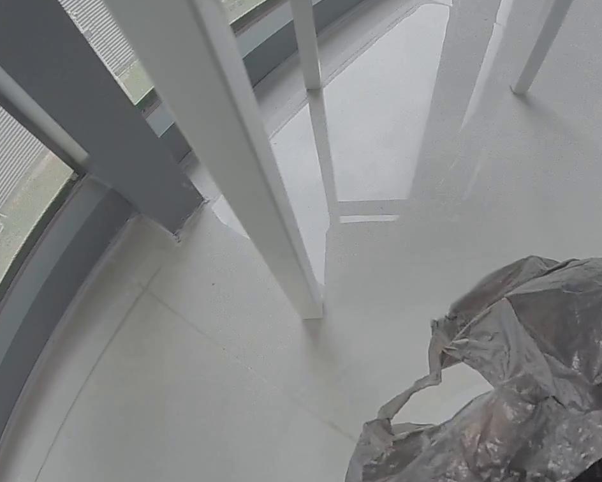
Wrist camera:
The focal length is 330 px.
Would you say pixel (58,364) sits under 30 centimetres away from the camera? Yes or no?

No.

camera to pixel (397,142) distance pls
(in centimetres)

Roughly 45.6 centimetres.

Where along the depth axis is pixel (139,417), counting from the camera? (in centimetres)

Roughly 33.7 centimetres.

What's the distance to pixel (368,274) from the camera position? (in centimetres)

Roughly 37.4 centimetres.

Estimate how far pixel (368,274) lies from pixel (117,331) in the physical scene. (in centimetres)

Roughly 32.5 centimetres.

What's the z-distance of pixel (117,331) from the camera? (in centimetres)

Roughly 39.1 centimetres.

